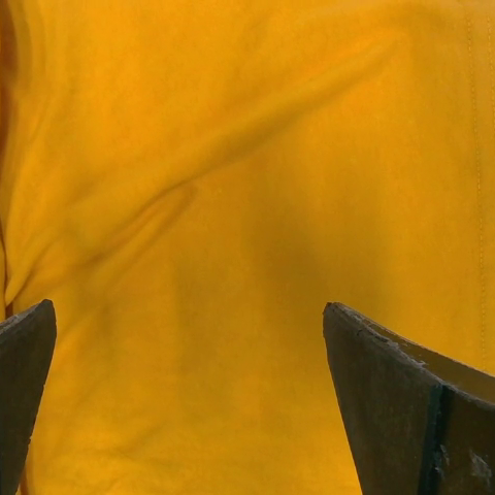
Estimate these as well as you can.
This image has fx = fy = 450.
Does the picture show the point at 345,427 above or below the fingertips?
below

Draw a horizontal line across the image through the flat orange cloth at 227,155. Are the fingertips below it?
yes

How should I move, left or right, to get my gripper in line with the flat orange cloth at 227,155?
right

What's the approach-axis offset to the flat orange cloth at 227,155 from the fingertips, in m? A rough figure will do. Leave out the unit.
0.09

